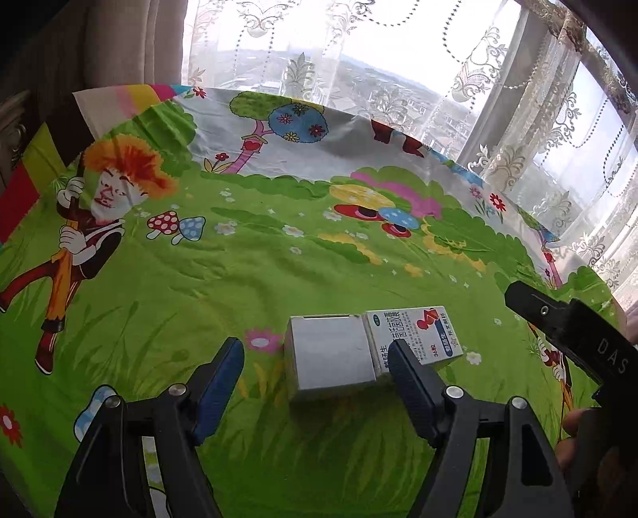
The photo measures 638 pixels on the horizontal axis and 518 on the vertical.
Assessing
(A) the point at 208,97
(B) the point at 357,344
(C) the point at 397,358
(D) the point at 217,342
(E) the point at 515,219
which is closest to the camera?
(C) the point at 397,358

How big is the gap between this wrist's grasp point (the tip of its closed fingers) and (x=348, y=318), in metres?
0.022

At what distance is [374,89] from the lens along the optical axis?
332 mm

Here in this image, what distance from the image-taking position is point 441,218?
0.318 meters

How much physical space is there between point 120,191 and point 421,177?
0.422 meters

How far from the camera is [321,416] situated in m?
0.133

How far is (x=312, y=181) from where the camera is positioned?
29.8cm

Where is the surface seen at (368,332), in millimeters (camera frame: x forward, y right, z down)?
(133, 30, 32)

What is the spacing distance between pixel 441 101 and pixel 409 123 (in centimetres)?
8.6

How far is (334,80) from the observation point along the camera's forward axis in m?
0.327

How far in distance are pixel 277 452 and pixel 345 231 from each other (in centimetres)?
20.7

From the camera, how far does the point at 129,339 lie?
0.130 meters

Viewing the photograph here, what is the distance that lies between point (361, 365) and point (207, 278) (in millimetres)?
129

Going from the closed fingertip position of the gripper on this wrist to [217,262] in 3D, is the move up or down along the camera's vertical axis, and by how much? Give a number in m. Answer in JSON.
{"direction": "up", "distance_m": 0.045}

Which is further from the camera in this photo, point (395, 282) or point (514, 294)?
point (395, 282)

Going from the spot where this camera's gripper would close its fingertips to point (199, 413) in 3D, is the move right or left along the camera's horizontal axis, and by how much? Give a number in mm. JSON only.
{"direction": "left", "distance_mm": 37}

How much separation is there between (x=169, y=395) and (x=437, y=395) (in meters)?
0.092

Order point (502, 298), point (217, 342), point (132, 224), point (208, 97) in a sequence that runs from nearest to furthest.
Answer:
1. point (217, 342)
2. point (132, 224)
3. point (502, 298)
4. point (208, 97)

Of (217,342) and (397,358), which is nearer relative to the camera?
(397,358)

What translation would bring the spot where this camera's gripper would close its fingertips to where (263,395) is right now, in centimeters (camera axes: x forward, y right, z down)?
(0.3, -3.0, 3.8)

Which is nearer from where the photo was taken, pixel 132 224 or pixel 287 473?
pixel 287 473

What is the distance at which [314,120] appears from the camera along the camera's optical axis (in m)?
0.351

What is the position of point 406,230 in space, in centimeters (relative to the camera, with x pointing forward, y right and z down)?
(27.7, 10.9, -5.3)

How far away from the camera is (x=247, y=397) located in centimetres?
13.0

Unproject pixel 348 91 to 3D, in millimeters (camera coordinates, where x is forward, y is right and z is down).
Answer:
(339, 59, -322)

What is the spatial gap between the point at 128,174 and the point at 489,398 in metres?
0.432

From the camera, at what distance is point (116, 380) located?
110 mm
